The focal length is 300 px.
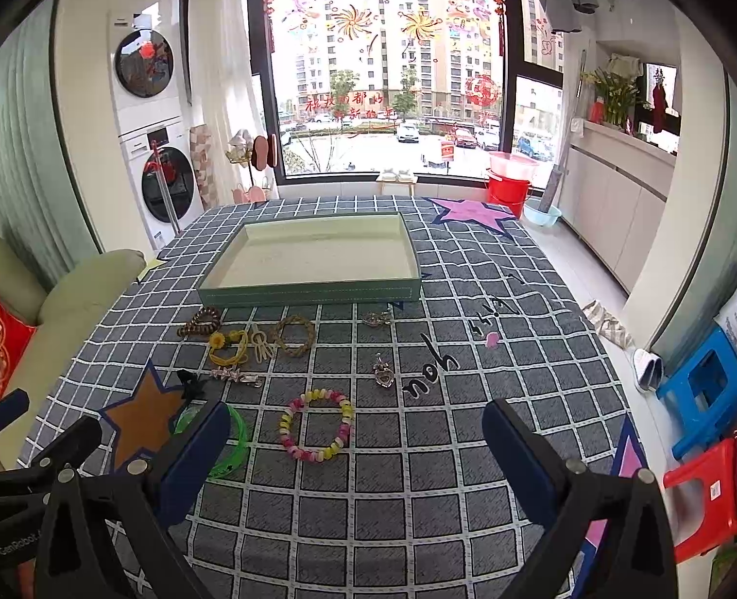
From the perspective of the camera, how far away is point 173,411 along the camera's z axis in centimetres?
24.0

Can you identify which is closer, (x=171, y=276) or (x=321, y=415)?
(x=321, y=415)

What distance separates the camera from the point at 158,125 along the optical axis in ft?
3.994

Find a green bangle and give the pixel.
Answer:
(236, 443)

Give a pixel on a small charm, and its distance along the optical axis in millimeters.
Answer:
(376,318), 344 millimeters

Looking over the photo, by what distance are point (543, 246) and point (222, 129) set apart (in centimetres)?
231.6

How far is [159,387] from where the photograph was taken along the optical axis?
262mm

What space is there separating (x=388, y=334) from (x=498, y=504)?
0.207 m

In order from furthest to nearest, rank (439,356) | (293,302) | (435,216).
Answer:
(435,216)
(293,302)
(439,356)

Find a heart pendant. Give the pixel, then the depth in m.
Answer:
(383, 373), 0.282 m

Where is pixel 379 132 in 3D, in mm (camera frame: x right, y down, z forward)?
(93, -1232, 1955)

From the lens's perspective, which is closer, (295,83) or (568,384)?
(568,384)

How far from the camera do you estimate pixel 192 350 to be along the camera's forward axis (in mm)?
307

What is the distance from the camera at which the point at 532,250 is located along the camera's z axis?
0.479m

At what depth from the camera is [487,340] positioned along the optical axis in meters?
0.313

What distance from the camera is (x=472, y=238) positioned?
0.502 metres

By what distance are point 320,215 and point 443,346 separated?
324mm

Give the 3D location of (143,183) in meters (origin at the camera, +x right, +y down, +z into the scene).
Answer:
(-1.229, -0.671, 1.212)

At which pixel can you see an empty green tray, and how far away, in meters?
(310, 292), 0.354 meters

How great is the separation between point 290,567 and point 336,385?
17.1 centimetres

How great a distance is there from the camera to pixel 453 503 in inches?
7.17

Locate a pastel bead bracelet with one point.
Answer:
[318,431]
